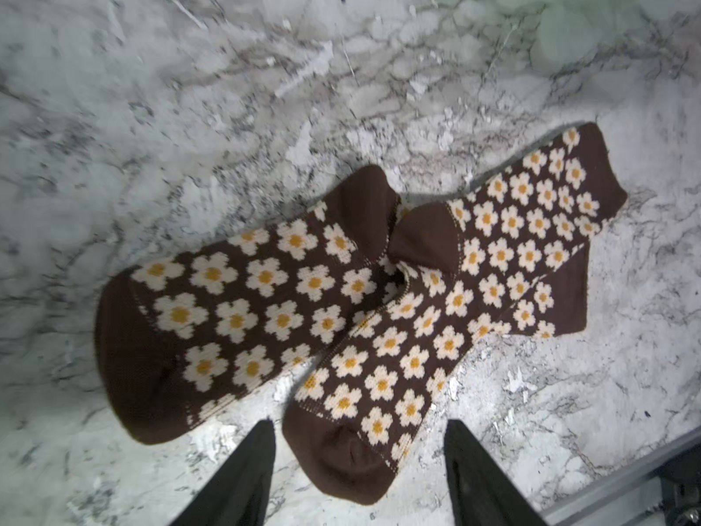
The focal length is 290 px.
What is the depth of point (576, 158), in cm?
22.6
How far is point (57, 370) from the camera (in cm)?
13.8
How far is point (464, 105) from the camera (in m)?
0.204
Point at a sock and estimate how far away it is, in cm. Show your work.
Position in the image: (481, 250)
Edges: (289, 444), (611, 172)
Size in pixels = sqrt((611 - 289)^2 + (444 - 172)^2) = 422 px
Real size ≈ 30.1 cm
Distance from the camera = focal length * real size / size in pixels = 290 * 30.1 / 422 = 20.7 cm
